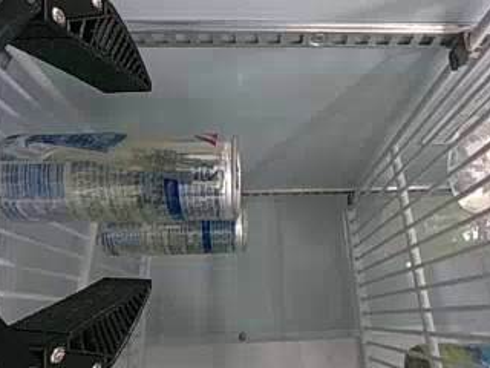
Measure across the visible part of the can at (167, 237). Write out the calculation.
Actual size ≈ 13.1 cm
Edges: (100, 243), (245, 231)
Apparent size = √((245 - 100)² + (243 - 231)²) = 145 px
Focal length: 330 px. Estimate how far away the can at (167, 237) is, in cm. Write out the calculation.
Distance from the camera = focal length · actual size / apparent size = 330 · 13.1 / 145 = 29.8 cm
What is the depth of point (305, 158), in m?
0.373
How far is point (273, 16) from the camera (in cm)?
19.5
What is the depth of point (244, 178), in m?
0.417
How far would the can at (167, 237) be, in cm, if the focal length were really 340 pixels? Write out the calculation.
Distance from the camera = focal length · actual size / apparent size = 340 · 13.1 / 145 = 30.7 cm
